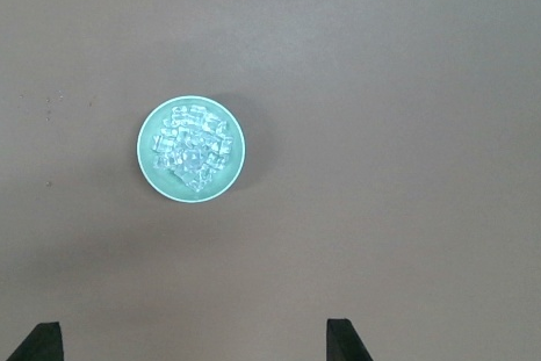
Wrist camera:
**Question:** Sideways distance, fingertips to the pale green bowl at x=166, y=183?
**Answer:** 60 millimetres to the left

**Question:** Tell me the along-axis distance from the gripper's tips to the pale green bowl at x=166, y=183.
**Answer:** 421 millimetres

